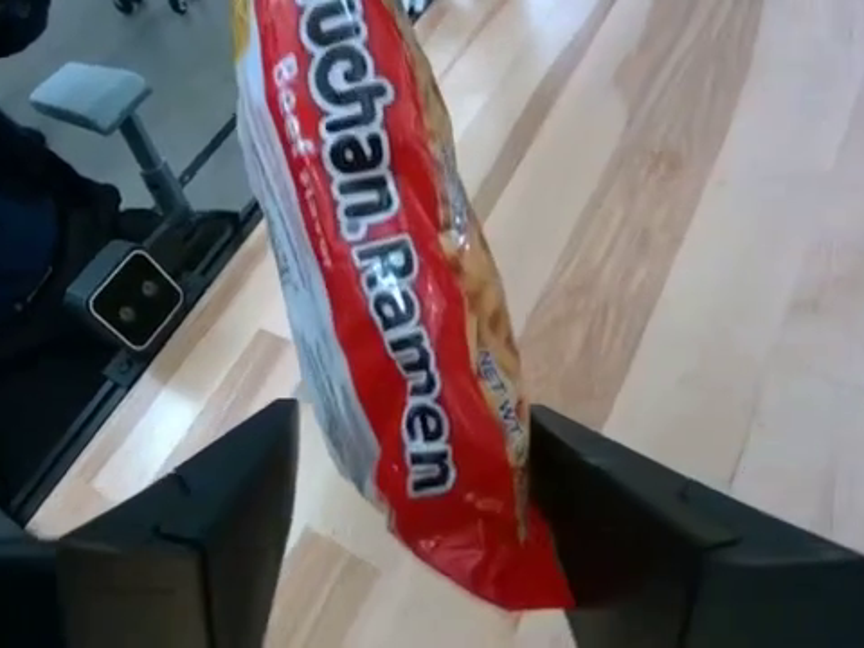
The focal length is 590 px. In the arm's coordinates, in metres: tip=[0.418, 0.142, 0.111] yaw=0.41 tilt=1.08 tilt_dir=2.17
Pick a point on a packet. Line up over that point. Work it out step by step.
Packet: pixel (391, 308)
Going straight down, the gripper lands at: (411, 426)
Error right in the picture ≈ 0.007 m (as if seen from straight overhead; perspective puts the point's pixel left of the landing spot)
Error up in the picture ≈ -0.005 m (as if seen from straight overhead; perspective puts the point's pixel above the landing spot)
Picture right, in the arm's axes = (cos(yaw), sin(yaw)) = (cos(0.41), sin(0.41)) = (0.917, 0.399)
Picture up, in the arm's axes = (-sin(yaw), cos(yaw)) = (-0.399, 0.917)
Move = error right × picture right + error up × picture up = 0.007 × (0.917, 0.399) + (-0.005) × (-0.399, 0.917) = (0.008, -0.002) m
New position = tip + move = (0.418, 0.142) + (0.008, -0.002) = (0.426, 0.140) m
Distance to move = √(0.008² + (-0.002)²) = 0.008 m
Lined up to begin with (within 0.02 m)? 0.008 < 0.02, so yes
